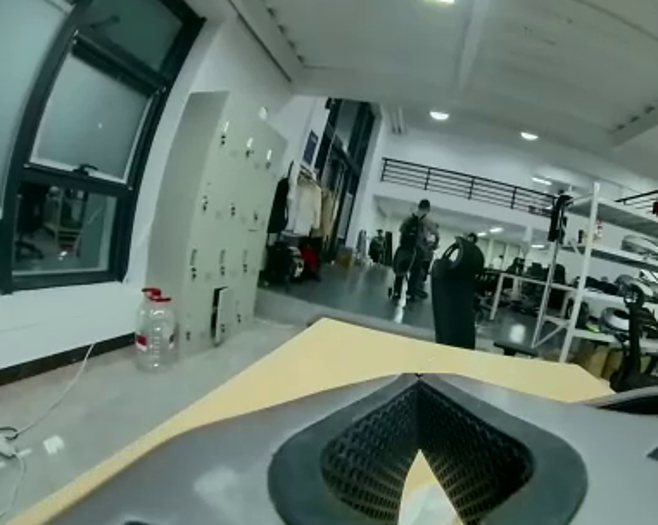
The distance between the lens and pixel (591, 218) is 1.38 m.
Measured in 3D, the distance from pixel (190, 126) to pixel (277, 21) is 1.35 m.
The z-distance from the camera to pixel (190, 126) is 1.69 m.
Between pixel (249, 256) and pixel (254, 120), the lens is nearest to pixel (254, 120).
Measured from the camera, pixel (189, 299) is 1.80 m away.
The distance from the camera to pixel (301, 230) is 3.32 m.
